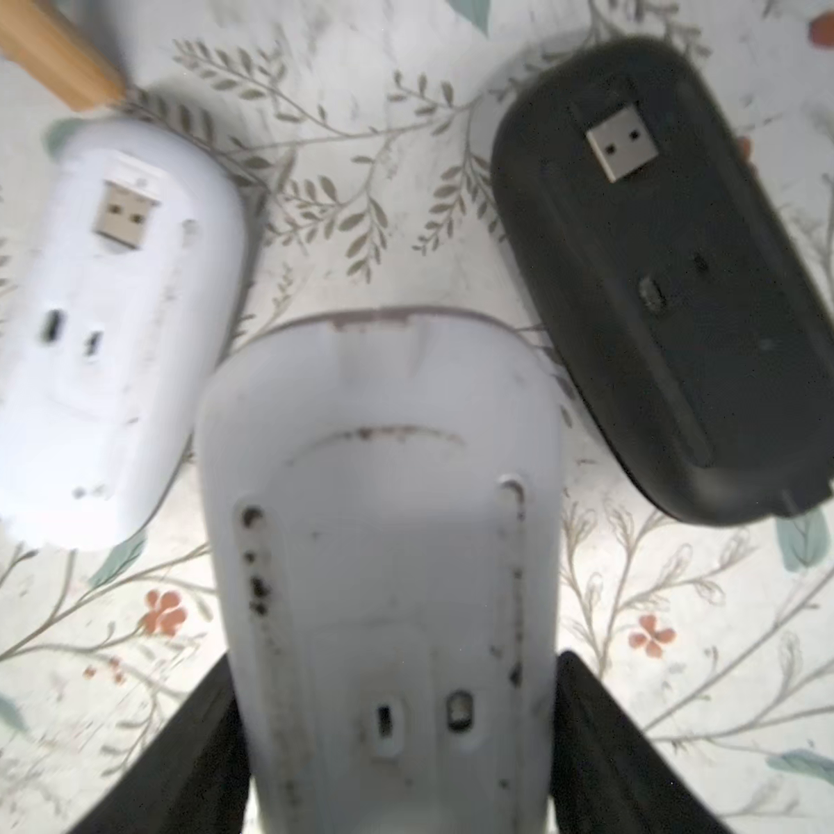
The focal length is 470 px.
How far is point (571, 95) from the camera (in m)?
0.11
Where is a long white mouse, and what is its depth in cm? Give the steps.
Pixel: (118, 328)
Edge pixels: (50, 544), (179, 137)
Apparent size = √((179 - 50)² + (544 - 137)²) = 427 px
Real size ≈ 10.9 cm
Depth = focal length · real size / apparent size = 470 · 10.9 / 427 = 12.0 cm
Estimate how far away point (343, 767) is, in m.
0.07
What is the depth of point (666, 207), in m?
0.11
